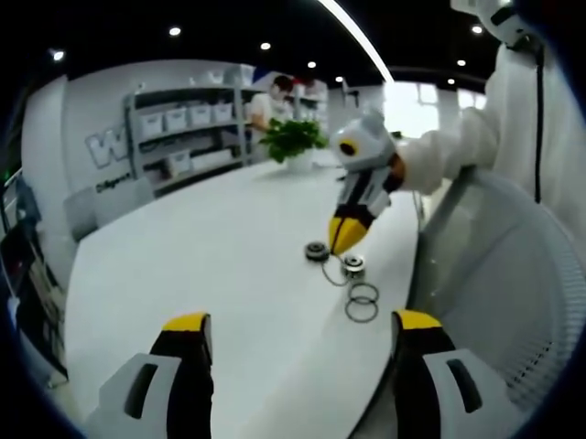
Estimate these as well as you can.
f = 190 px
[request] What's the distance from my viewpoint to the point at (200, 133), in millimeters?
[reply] 2413
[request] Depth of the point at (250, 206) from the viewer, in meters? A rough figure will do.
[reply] 0.62
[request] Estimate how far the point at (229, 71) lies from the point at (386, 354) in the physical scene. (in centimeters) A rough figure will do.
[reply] 328
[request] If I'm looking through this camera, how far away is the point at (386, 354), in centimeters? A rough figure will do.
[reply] 17
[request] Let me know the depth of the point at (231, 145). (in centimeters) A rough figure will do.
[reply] 291
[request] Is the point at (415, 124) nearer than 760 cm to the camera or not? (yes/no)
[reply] Yes.
